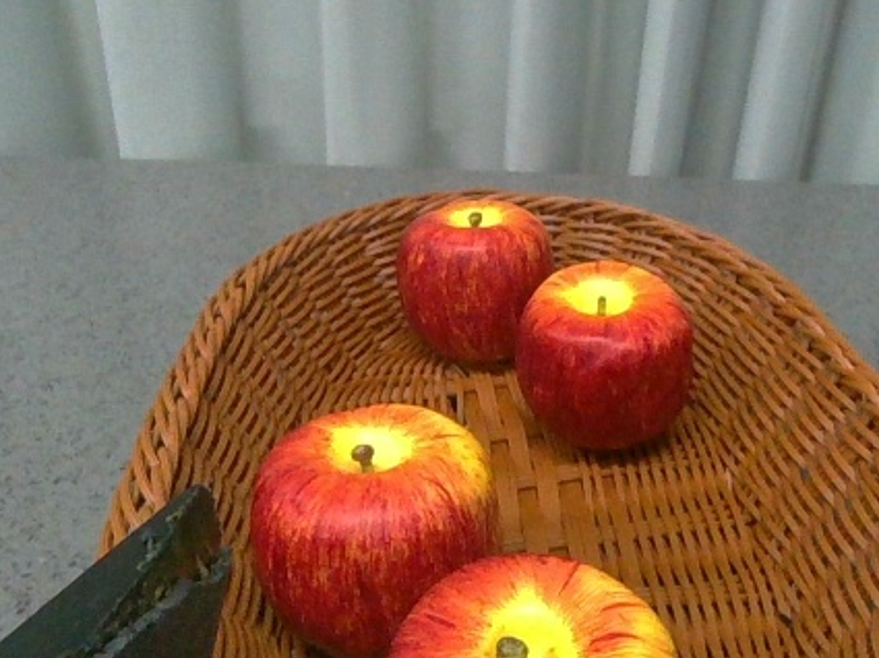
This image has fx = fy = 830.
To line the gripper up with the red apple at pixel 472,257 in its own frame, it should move 0.9cm to the left and 8.0cm down.
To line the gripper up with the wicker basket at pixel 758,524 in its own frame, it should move 9.2cm to the right and 14.0cm down.
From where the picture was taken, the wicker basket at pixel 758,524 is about 29.3cm away.
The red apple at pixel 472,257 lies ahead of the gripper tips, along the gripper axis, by 23.4cm.
